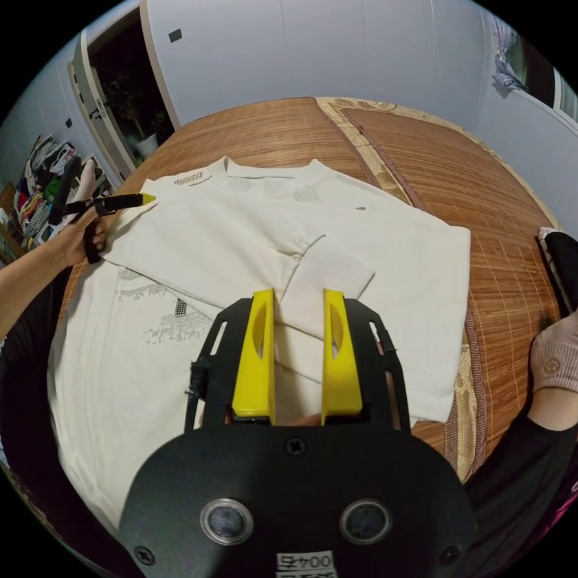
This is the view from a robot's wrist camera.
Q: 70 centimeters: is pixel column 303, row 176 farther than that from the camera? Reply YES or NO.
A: NO.
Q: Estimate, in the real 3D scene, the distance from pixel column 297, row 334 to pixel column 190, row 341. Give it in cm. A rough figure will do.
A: 13 centimeters.
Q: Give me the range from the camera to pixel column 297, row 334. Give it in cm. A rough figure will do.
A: 19 centimeters.
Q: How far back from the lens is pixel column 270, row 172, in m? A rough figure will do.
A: 0.36 meters.
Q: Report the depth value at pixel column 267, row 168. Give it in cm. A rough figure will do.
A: 37 centimeters.
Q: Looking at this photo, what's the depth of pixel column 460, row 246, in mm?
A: 198 millimeters.
